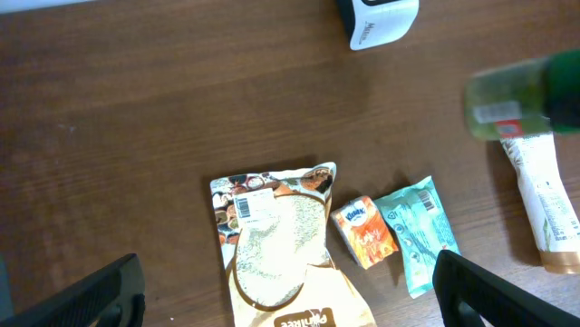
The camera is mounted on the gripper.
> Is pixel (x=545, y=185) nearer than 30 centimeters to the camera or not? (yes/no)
no
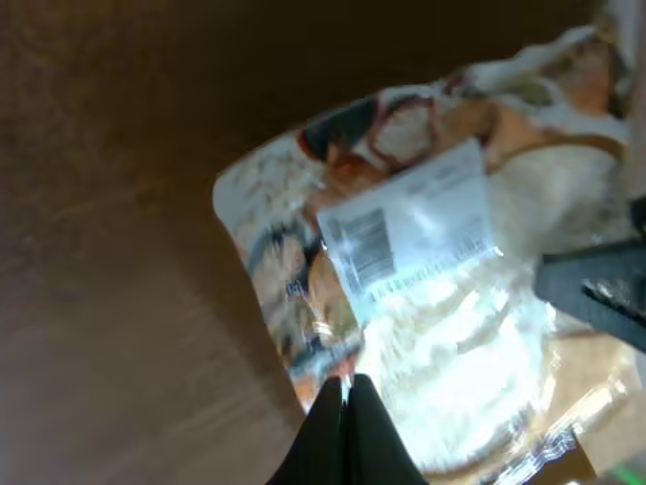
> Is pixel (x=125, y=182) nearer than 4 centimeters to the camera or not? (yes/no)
no
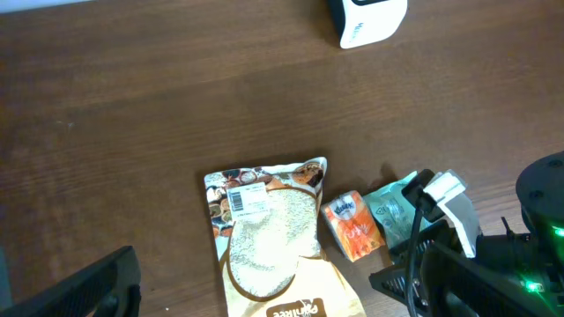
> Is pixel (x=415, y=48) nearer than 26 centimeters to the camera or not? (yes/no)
no
